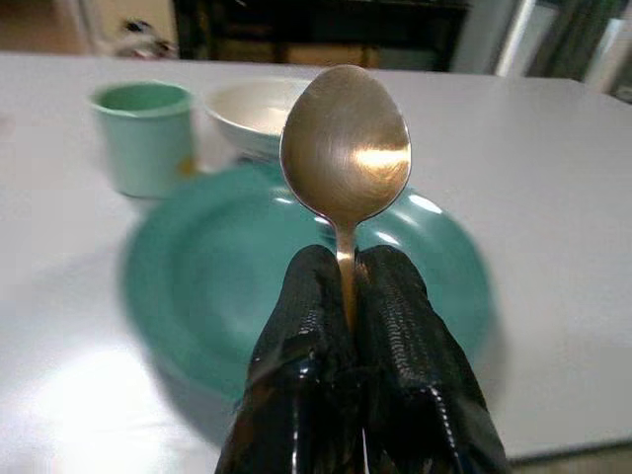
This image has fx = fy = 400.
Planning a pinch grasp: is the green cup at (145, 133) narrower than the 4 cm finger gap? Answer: No.
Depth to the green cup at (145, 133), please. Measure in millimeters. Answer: Approximately 303 mm.
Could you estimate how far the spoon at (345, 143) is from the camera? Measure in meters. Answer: Approximately 0.124 m.
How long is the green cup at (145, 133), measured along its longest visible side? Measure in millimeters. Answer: Approximately 105 mm.
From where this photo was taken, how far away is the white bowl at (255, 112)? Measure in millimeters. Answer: Approximately 424 mm.
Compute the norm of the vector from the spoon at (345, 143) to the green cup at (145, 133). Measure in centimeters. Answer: Approximately 23.1 cm.
